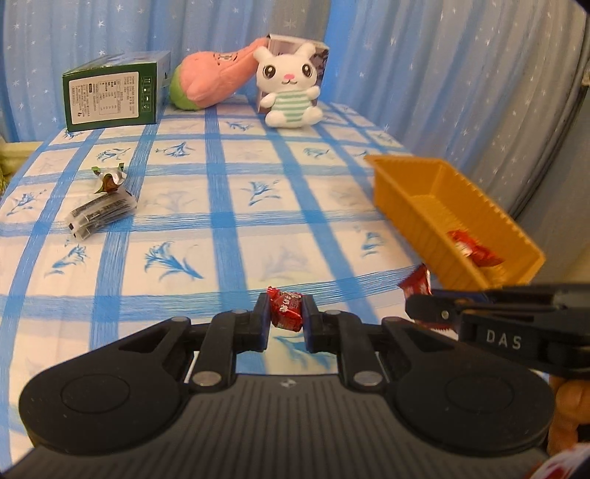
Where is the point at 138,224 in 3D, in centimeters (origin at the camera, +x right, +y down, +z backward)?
(-16.8, -1.0, -27.7)

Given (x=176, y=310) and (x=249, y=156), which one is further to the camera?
(x=249, y=156)

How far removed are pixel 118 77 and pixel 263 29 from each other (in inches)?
17.54

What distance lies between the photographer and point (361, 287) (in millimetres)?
275

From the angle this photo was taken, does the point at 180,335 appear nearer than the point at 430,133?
Yes

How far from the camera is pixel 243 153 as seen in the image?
42.5 cm

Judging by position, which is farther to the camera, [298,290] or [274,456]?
[298,290]

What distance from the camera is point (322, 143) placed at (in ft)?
1.680

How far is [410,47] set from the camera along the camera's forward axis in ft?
2.151

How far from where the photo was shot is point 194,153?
0.400m

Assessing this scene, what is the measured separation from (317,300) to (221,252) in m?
0.106

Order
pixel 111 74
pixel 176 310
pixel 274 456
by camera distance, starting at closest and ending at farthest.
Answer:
1. pixel 274 456
2. pixel 176 310
3. pixel 111 74

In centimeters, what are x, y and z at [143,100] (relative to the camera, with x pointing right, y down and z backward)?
(-27.0, -24.9, -42.4)

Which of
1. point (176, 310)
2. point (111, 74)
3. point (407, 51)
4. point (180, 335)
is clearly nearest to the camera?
point (180, 335)

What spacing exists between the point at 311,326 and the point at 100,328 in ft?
0.626

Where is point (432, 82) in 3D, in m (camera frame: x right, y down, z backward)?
(0.464, -0.483, -0.700)

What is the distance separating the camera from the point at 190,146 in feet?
1.357

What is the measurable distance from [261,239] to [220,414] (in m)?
0.255

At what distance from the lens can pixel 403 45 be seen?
0.649 m

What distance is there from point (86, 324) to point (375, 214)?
0.370m

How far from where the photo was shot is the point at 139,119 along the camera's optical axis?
445 mm

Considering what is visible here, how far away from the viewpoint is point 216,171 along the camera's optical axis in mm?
376

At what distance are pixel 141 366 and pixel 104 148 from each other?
44.7cm
